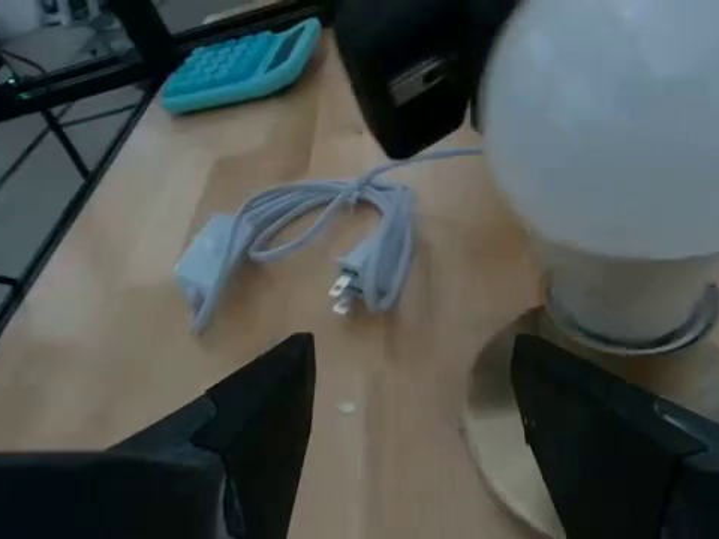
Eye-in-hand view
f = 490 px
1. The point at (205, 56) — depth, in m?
0.497 m
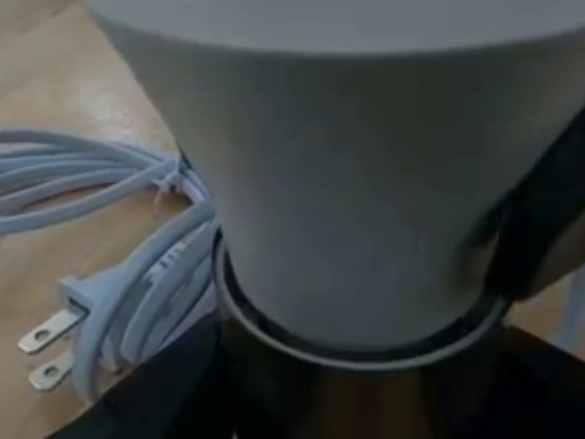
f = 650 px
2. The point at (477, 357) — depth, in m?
0.077 m
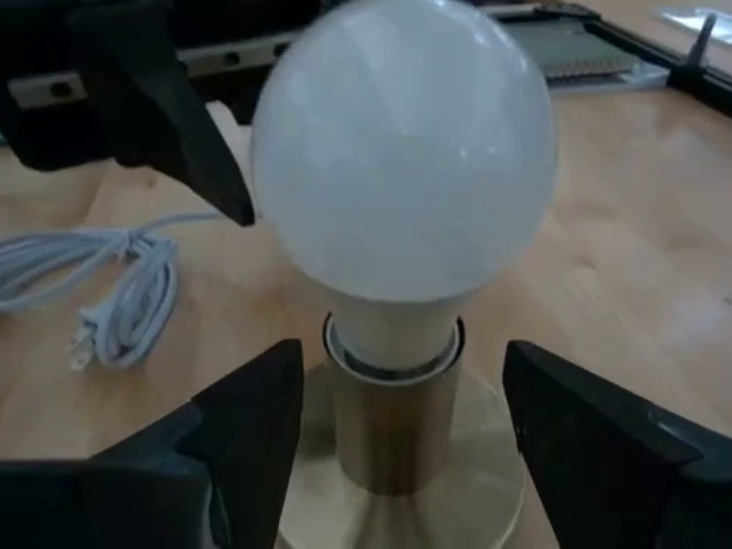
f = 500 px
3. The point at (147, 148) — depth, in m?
0.182 m
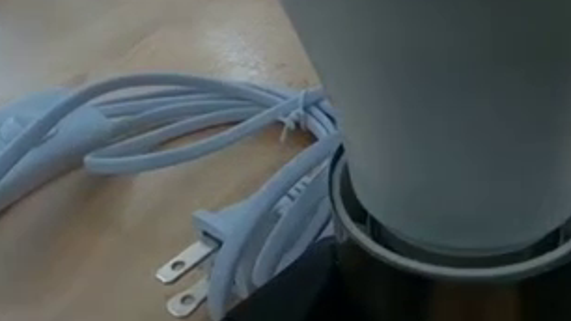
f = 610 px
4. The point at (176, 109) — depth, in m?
0.235 m
